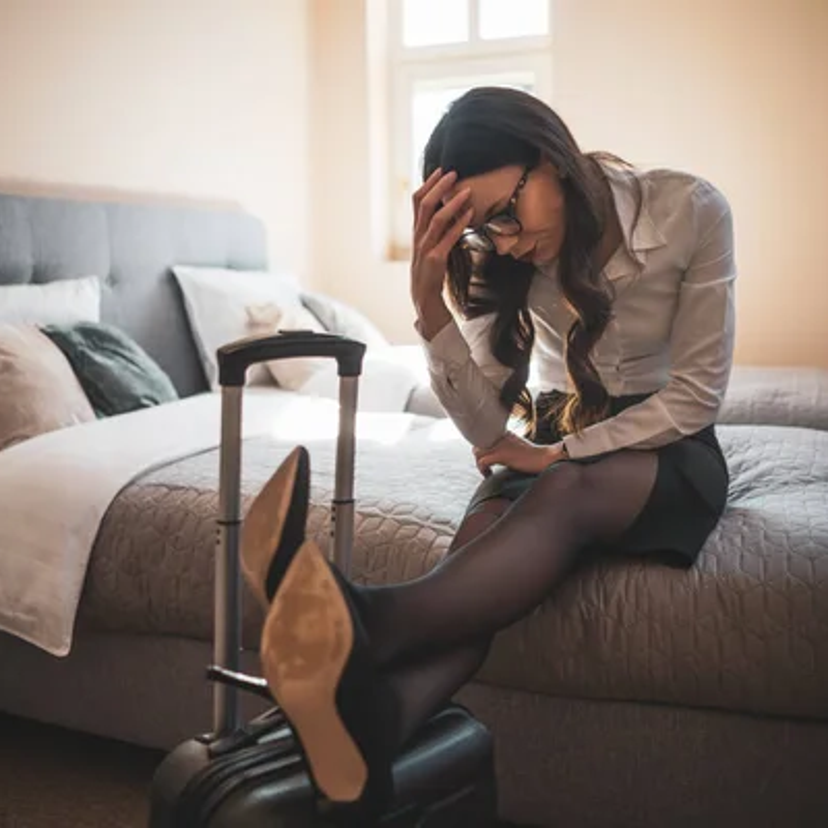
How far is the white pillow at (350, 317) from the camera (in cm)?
334.2
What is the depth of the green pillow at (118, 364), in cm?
231.2
